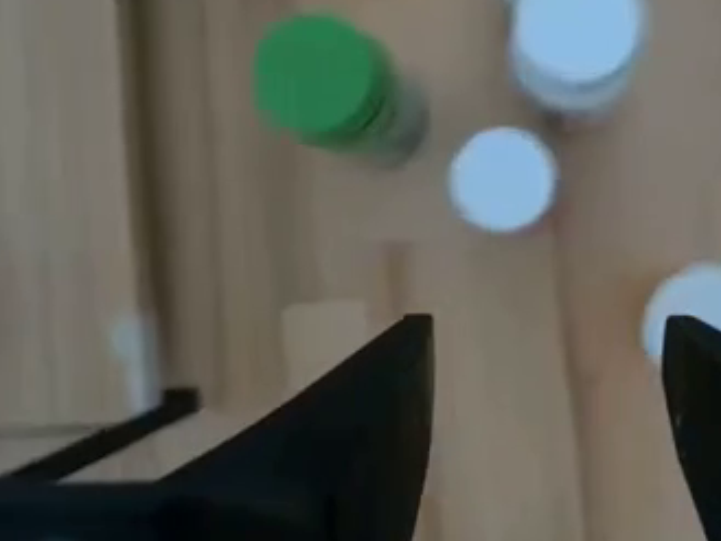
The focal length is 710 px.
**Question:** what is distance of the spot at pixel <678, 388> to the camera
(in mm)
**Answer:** Roughly 93 millimeters from the viewpoint.

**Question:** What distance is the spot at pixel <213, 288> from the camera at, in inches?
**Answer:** About 14.6 inches from the camera.

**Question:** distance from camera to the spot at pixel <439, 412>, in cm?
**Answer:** Roughly 34.3 centimeters from the viewpoint.

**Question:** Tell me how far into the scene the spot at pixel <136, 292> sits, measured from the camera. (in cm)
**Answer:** About 33.2 centimeters from the camera.

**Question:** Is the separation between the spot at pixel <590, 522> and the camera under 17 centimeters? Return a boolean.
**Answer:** False

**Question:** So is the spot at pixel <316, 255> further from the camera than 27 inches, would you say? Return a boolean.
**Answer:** False

